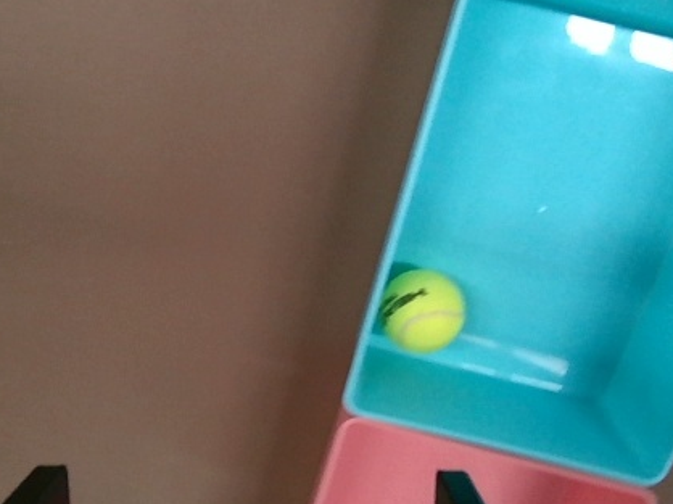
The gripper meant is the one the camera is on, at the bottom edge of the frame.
The along-axis distance from the fingertips to the tennis ball located at <421, 301> works out to 30.5 cm.
Measured left/right from the fingertips, the tennis ball located at <421, 301> sits 10.6 cm right.
From the end effector fingertips to the blue bin located at <607, 185> it is 42.4 cm.
